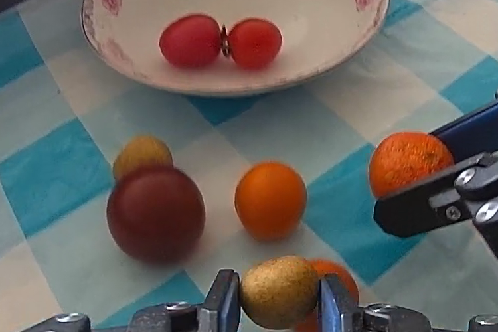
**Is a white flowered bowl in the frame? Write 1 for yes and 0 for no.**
1

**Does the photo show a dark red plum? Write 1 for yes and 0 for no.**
1

